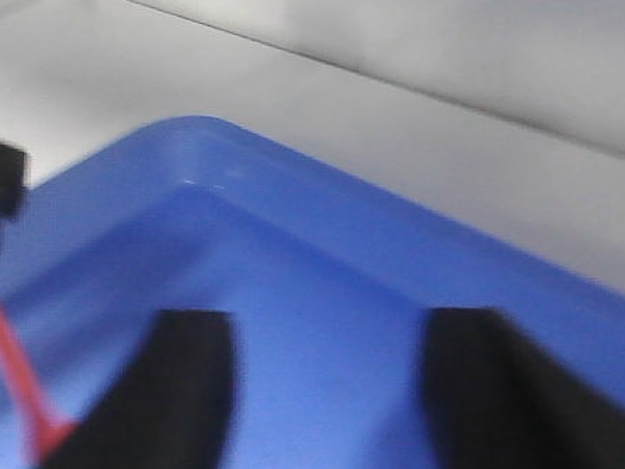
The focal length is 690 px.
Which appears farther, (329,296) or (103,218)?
(103,218)

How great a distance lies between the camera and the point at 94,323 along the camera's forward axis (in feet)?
0.984

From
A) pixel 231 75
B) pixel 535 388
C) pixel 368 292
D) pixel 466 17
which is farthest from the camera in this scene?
pixel 231 75

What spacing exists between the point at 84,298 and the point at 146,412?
0.793 feet

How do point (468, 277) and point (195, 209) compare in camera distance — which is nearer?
point (468, 277)

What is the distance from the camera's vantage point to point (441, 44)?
1.336 feet

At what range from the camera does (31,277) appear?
0.316 m

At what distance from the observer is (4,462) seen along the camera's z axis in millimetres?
253

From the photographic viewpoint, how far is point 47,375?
0.281 m

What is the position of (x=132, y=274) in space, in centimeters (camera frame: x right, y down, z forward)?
(-8.2, 1.8, 32.1)

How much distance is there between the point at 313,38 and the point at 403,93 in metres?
0.077

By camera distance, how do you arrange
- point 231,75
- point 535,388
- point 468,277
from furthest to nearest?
point 231,75
point 468,277
point 535,388

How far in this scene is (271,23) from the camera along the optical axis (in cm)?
49.0

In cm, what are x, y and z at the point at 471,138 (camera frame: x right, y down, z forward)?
(9.4, -5.7, 40.4)

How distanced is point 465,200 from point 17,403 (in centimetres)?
22.5

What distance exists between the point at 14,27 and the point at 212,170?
0.314 meters

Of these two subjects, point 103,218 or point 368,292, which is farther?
point 103,218

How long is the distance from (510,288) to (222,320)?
186 mm

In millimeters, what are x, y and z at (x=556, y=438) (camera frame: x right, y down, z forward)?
(25, 21, 74)

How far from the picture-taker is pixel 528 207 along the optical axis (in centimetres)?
35.3

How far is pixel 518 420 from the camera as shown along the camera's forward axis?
8.2 cm

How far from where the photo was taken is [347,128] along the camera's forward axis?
418 mm

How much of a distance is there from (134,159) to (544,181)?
0.215 m
